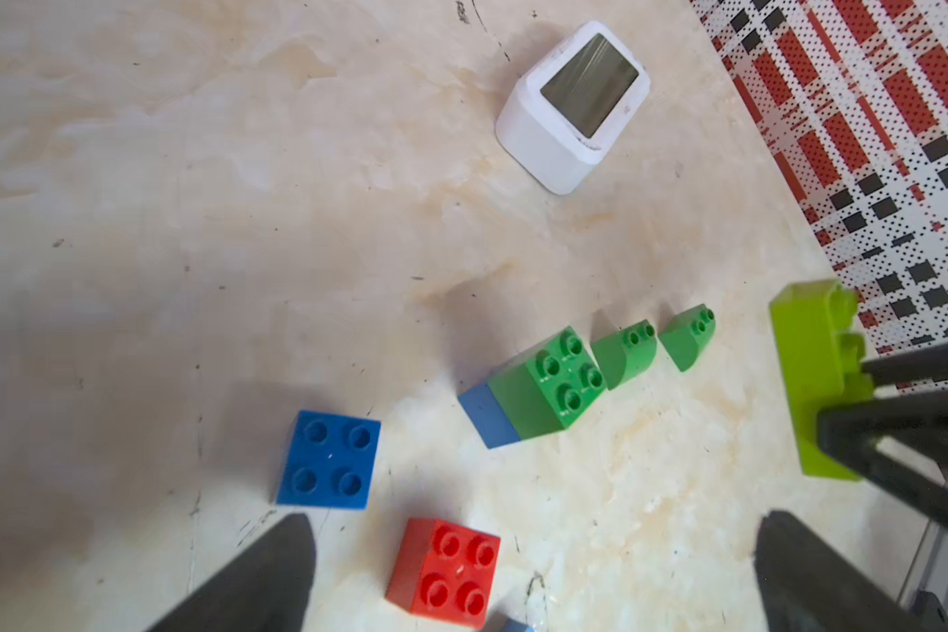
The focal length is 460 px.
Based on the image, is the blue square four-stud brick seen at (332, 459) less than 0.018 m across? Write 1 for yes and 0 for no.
0
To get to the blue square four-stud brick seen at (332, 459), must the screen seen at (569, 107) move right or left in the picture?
left
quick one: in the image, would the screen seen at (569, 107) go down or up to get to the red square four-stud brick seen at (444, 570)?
down
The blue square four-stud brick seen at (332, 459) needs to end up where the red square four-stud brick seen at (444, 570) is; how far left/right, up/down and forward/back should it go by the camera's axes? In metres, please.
right: 0.042 m; down: 0.044 m; forward: 0.007 m
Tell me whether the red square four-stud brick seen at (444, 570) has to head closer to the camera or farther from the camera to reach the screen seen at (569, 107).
farther
